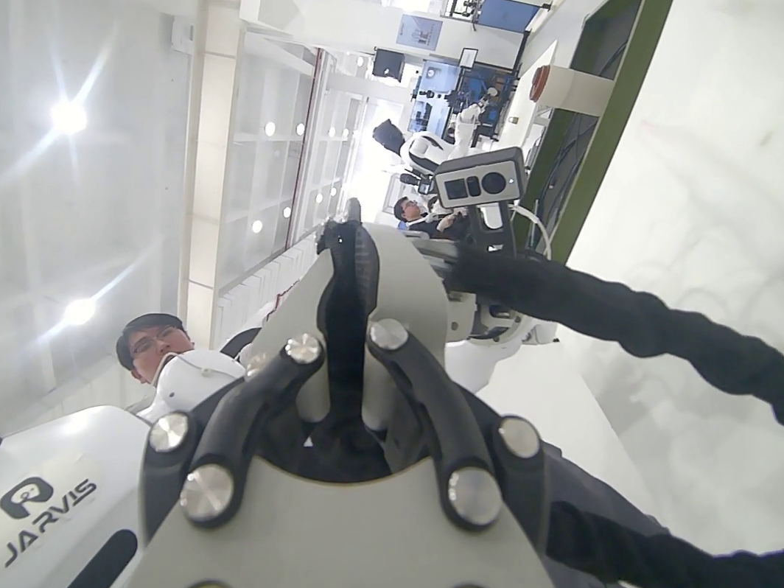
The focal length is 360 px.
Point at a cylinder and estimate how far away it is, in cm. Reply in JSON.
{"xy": [562, 88], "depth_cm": 69.2}
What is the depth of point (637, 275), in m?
0.37
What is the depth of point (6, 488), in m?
0.25
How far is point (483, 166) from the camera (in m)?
0.27
